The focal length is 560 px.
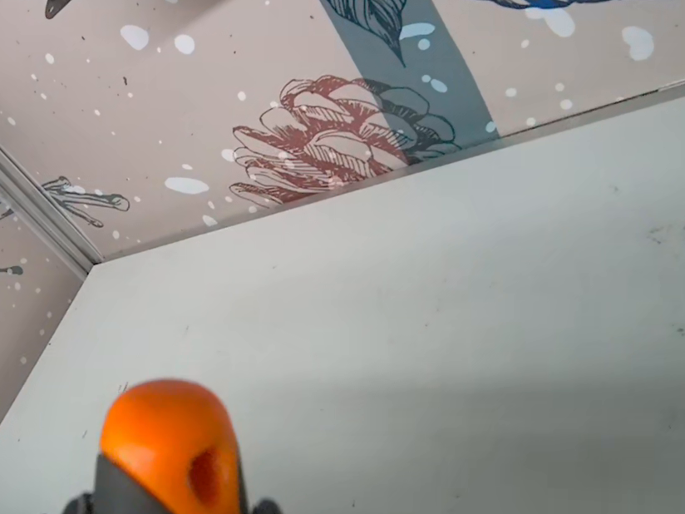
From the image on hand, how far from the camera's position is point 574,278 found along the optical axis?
1.392 feet

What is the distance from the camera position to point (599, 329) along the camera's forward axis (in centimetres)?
39.3

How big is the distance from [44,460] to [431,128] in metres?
0.523

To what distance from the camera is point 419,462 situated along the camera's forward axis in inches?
15.20

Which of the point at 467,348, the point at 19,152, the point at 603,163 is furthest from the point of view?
the point at 19,152

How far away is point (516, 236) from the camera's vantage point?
468 mm

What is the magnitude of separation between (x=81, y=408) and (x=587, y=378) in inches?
19.04

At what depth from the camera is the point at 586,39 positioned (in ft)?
1.679

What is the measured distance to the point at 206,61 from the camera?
1.921ft

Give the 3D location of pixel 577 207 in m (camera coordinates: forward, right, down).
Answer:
(0.461, 0.155, -0.036)

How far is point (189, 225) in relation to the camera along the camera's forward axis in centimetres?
77.3

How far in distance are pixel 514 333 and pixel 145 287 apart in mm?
454

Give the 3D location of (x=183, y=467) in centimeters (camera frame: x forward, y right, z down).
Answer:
(7.8, -2.3, 2.8)

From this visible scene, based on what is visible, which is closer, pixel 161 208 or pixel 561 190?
pixel 561 190

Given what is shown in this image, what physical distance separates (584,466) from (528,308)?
10.3cm

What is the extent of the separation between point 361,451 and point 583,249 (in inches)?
7.62

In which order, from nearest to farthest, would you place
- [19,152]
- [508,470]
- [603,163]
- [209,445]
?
[209,445] → [508,470] → [603,163] → [19,152]

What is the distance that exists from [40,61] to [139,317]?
329 mm

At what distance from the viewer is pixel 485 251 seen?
0.473 metres

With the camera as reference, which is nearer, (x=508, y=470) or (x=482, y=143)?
(x=508, y=470)

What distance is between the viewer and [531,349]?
404 mm

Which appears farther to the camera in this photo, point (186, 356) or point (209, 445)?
point (186, 356)

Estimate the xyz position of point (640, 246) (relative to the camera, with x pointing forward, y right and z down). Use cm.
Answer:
(41.8, 17.3, -0.9)
